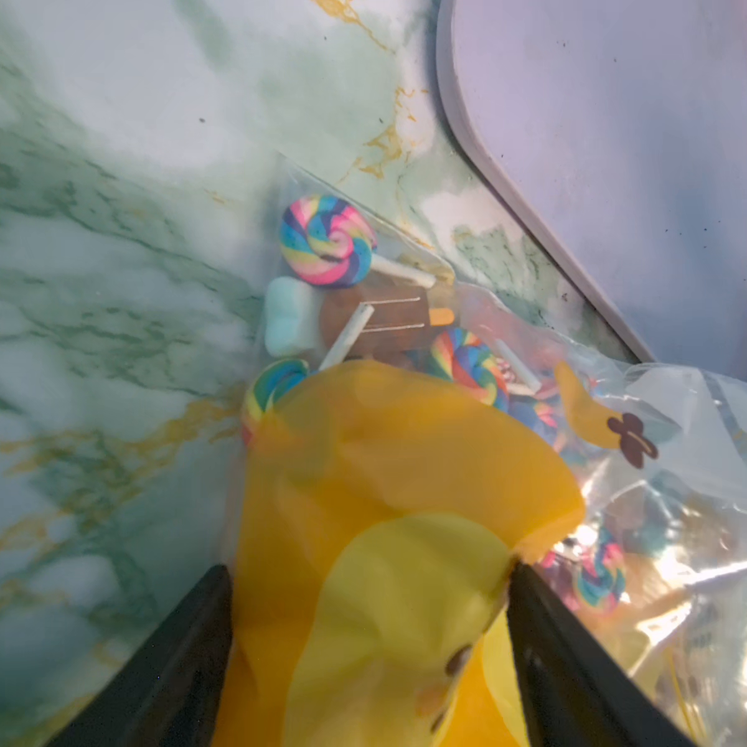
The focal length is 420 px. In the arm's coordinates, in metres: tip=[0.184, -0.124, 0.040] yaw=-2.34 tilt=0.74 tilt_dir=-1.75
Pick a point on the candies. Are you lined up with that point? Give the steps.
Candies: pixel (325, 238)
Spot straight below the gripper: (364, 587)
Gap right in the picture ≈ 0.004 m
Gap up in the picture ≈ 0.076 m
Picture right, in the arm's axes = (cos(yaw), sin(yaw)) = (cos(-2.34), sin(-2.34)) = (-0.696, -0.718)
Picture up, in the arm's axes = (-sin(yaw), cos(yaw)) = (0.718, -0.696)
Move = gap right · picture right + gap up · picture up = 0.004 · (-0.696, -0.718) + 0.076 · (0.718, -0.696) = (0.052, -0.056) m
Goal = tip + move = (0.184, -0.124) + (0.052, -0.056) = (0.236, -0.180) m
Length of the move = √(0.052² + (-0.056)²) = 0.076 m
Lined up (within 0.02 m)? 0.076 ≥ 0.02, so no
